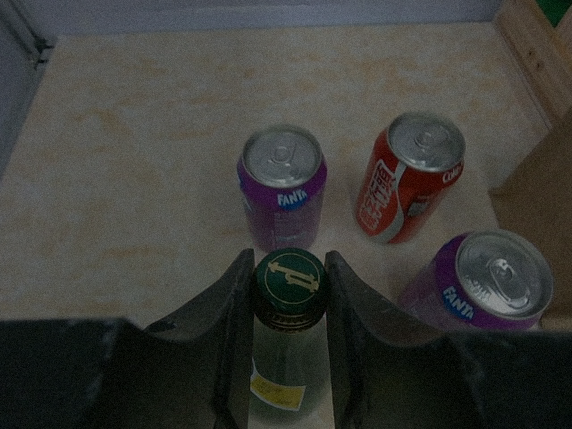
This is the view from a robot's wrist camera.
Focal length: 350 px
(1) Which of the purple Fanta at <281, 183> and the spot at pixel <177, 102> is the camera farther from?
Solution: The spot at pixel <177, 102>
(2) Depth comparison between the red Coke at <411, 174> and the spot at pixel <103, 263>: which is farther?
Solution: The spot at pixel <103, 263>
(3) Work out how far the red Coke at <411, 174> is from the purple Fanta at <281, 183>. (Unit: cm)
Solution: About 8.8 centimetres
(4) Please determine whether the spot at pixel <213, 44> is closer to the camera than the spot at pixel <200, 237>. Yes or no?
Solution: No
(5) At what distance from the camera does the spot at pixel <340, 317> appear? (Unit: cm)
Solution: About 8.0 centimetres
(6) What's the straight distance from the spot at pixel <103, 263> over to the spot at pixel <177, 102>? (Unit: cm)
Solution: About 20.7 centimetres
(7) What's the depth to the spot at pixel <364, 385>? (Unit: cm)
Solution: About 3.1 centimetres
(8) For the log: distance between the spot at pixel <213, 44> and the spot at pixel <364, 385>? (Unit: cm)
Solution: About 51.1 centimetres
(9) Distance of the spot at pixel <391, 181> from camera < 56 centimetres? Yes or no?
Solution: Yes
